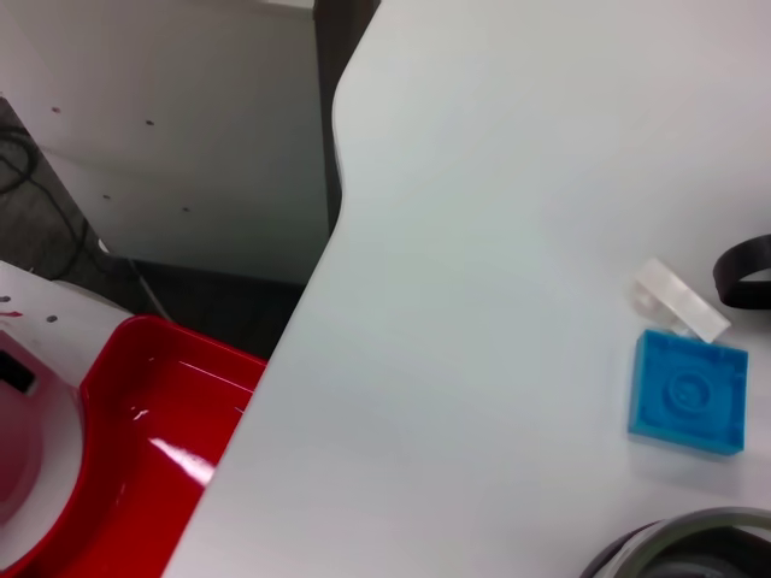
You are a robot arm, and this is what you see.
Question: 0.8 inches of clearance, enough for the blue block? Yes or no?
Answer: No.

